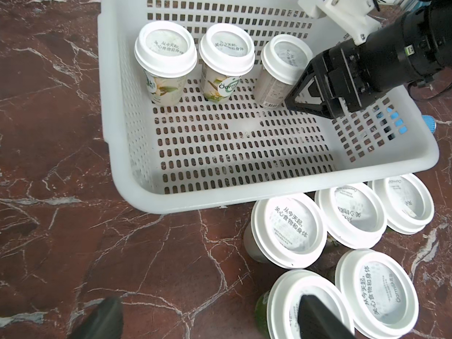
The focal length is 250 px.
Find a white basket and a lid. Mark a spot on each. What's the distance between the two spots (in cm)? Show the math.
White basket: at (196, 154), depth ≈ 32.2 cm
Lid: at (165, 47), depth ≈ 29.9 cm
Offset in the image plane ≈ 12.6 cm
Depth offset = 32.2 - 29.9 = 2.3 cm
Distance = √(offset in the image plane² + depth offset²) = √(12.6² + 2.3²) = 12.8 cm
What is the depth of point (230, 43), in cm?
32.1
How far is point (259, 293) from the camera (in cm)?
27.2
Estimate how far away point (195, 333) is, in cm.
24.2
